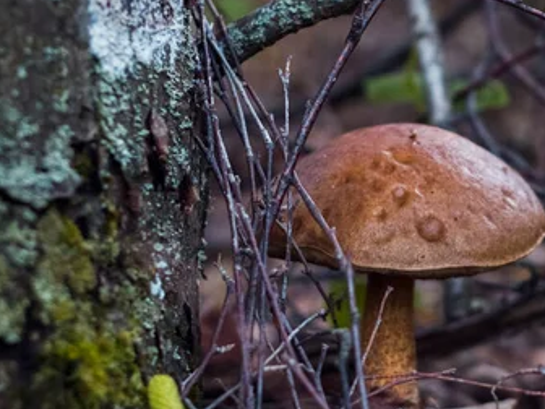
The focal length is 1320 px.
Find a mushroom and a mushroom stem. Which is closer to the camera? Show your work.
Mushroom: at (409, 224), depth ≈ 51.7 cm
Mushroom stem: at (390, 336), depth ≈ 58.4 cm
Compare the depths: 51.7 < 58.4
Closer: mushroom
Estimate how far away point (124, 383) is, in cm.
44.5
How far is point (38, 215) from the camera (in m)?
0.423
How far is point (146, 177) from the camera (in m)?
0.461
